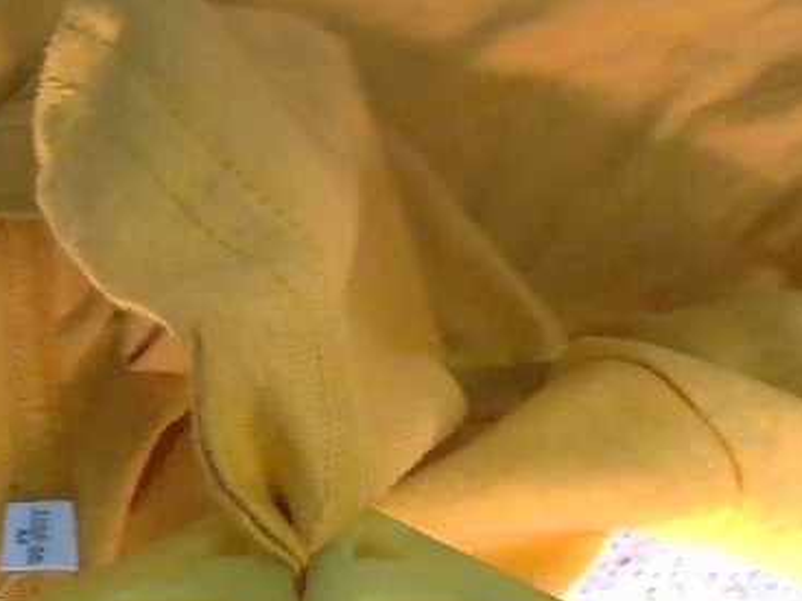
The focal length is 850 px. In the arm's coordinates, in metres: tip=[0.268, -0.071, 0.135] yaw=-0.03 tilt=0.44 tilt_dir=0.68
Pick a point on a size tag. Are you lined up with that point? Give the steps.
Size tag: pixel (38, 529)
Where the gripper would land: (143, 301)
Offset right in the image ≈ -0.027 m
Offset up in the image ≈ -0.041 m
Image right, in the arm's axes = (cos(yaw), sin(yaw)) = (cos(-0.03), sin(-0.03)) = (1.000, -0.030)
Image up, in the arm's axes = (-sin(yaw), cos(yaw)) = (0.030, 1.000)
Move = offset right × image right + offset up × image up = -0.027 × (1.000, -0.030) + (-0.041) × (0.030, 1.000) = (-0.028, -0.040) m
Target = tip + move = (0.268, -0.071) + (-0.028, -0.040) = (0.240, -0.111) m
Distance to move = √((-0.028)² + (-0.040)²) = 0.049 m
Lined up (within 0.02 m)? 0.049 ≥ 0.02, so no
